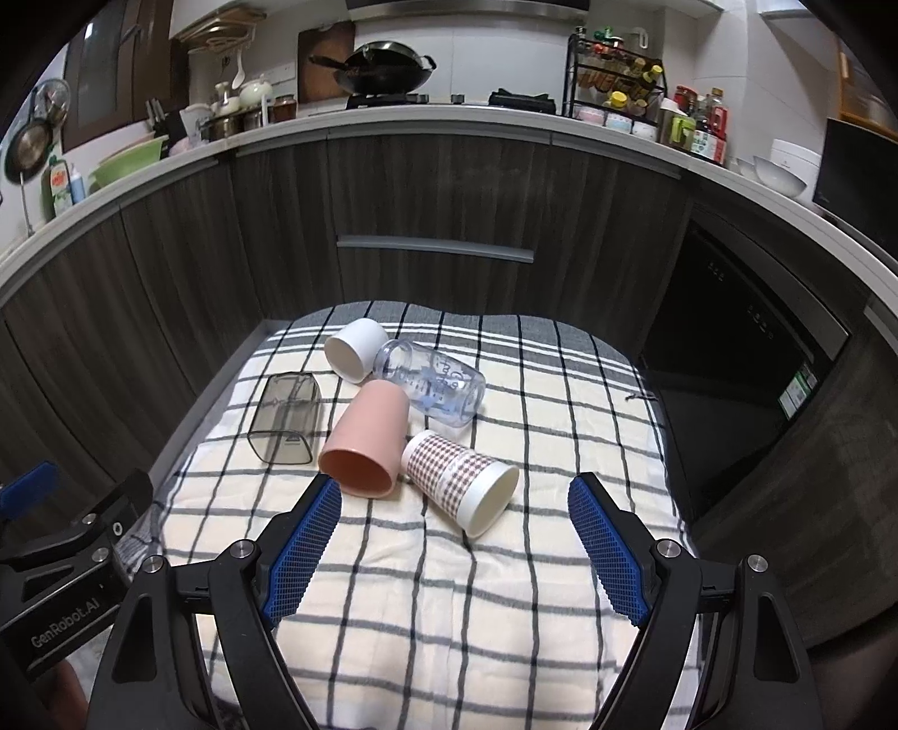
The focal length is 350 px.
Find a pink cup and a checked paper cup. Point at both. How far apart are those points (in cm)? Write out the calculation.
Pink cup: at (365, 441), depth ~ 29.1 cm
Checked paper cup: at (458, 478), depth ~ 27.9 cm
Difference in the image plane ~ 8.5 cm
Depth difference = 29.1 - 27.9 = 1.2 cm
Total distance = sqrt(difference in the image plane**2 + depth difference**2) = sqrt(8.5**2 + 1.2**2) = 8.6 cm
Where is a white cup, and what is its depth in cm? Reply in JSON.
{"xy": [354, 348], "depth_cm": 39.6}
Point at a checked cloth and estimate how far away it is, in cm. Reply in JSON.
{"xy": [449, 607], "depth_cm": 25.0}
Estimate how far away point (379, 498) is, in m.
0.324
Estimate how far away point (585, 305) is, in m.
0.979
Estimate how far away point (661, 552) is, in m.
0.068
